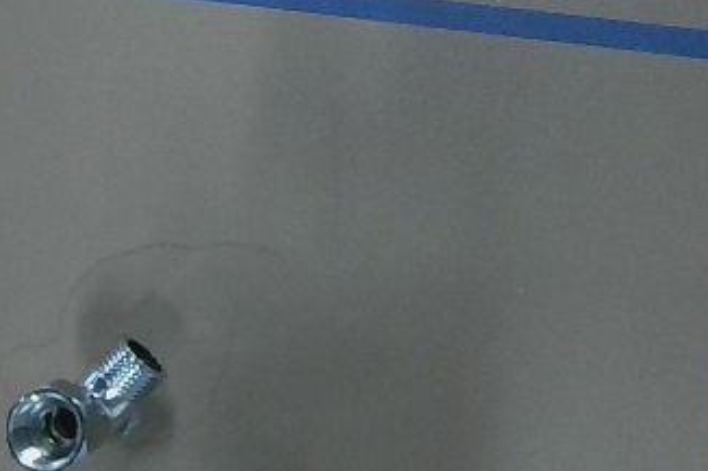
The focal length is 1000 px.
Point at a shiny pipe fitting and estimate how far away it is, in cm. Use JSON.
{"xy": [61, 419], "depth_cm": 31.0}
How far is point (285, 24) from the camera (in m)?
0.358
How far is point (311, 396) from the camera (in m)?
0.341
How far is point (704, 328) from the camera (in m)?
0.332
